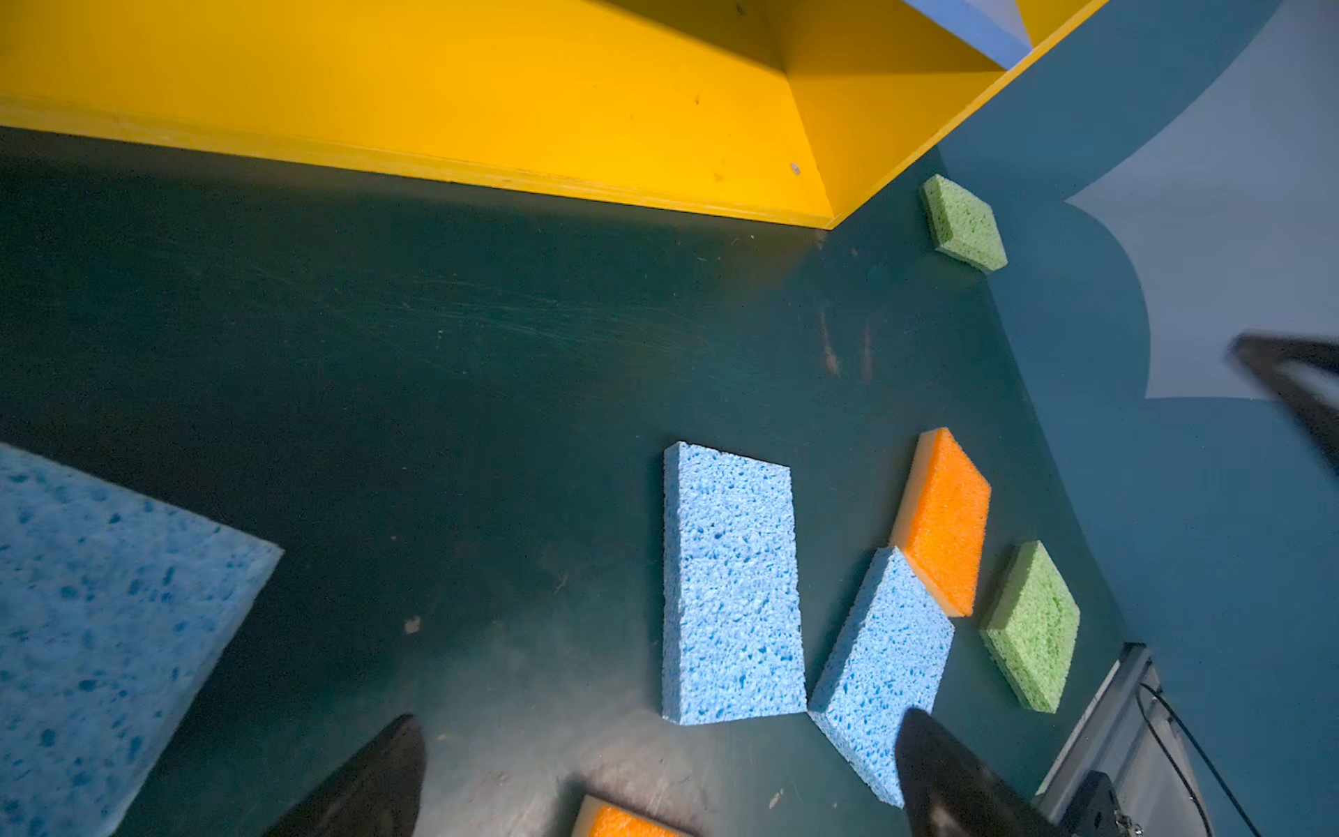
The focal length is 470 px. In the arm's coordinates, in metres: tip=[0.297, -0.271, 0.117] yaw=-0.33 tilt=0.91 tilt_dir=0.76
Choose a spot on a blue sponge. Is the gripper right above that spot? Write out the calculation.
Blue sponge: at (109, 637)
Where the gripper would land: (511, 681)
Offset right in the image ≈ -0.110 m
Offset up in the image ≈ 0.018 m
Image right, in the arm's axes = (cos(yaw), sin(yaw)) = (cos(-0.33), sin(-0.33)) = (0.946, -0.324)
Image up, in the arm's axes = (-sin(yaw), cos(yaw)) = (0.324, 0.946)
Move = offset right * image right + offset up * image up = -0.110 * (0.946, -0.324) + 0.018 * (0.324, 0.946) = (-0.098, 0.053) m
New position = tip + move = (0.297, -0.271) + (-0.098, 0.053) = (0.199, -0.218) m
Length of the move = sqrt((-0.098)^2 + 0.053^2) = 0.111 m
Lined up (within 0.02 m)? 0.111 >= 0.02, so no
